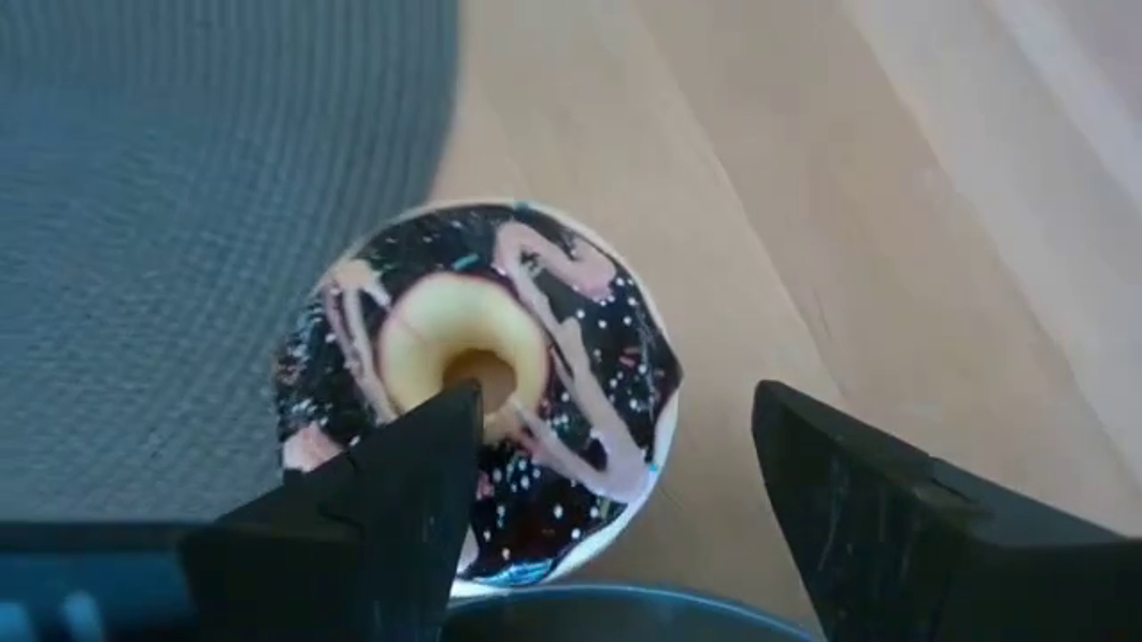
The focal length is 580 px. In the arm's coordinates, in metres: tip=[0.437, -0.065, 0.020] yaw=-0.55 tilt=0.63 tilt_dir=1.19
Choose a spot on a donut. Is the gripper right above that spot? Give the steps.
Donut: at (486, 293)
Going straight down, the gripper lands at: (626, 419)
Offset right in the image ≈ -0.025 m
Offset up in the image ≈ 0.022 m
Image right, in the arm's axes = (cos(yaw), sin(yaw)) = (cos(-0.55), sin(-0.55)) = (0.853, -0.523)
Image up, in the arm's axes = (-sin(yaw), cos(yaw)) = (0.523, 0.853)
Move = offset right * image right + offset up * image up = -0.025 * (0.853, -0.523) + 0.022 * (0.523, 0.853) = (-0.010, 0.032) m
New position = tip + move = (0.437, -0.065) + (-0.010, 0.032) = (0.427, -0.033) m
Distance to move = sqrt((-0.010)^2 + 0.032^2) = 0.034 m
Lined up (within 0.02 m)? 0.034 >= 0.02, so no
